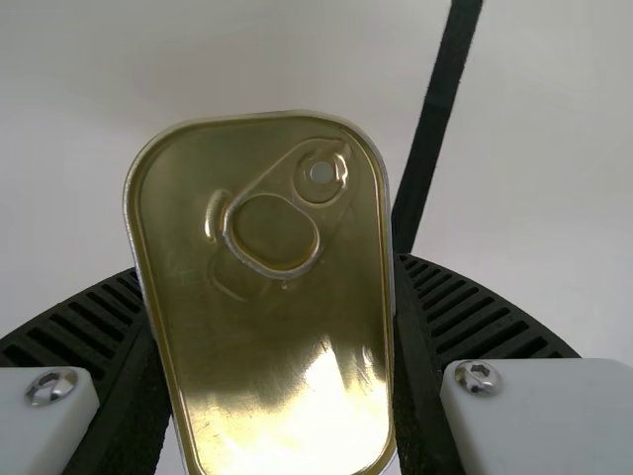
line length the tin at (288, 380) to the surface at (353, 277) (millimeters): 28
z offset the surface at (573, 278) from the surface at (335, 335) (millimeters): 176
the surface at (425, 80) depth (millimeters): 232
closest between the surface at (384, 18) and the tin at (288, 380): tin at (288, 380)
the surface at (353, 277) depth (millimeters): 89
